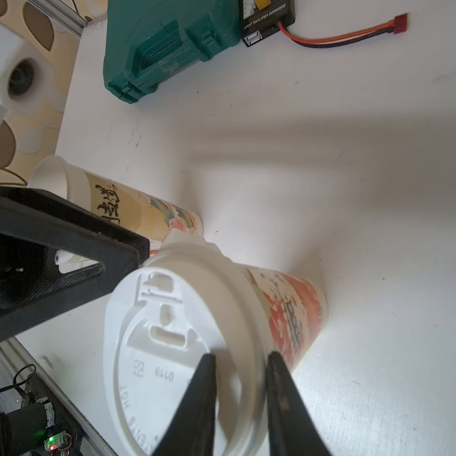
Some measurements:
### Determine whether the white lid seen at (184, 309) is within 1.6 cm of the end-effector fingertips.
No.

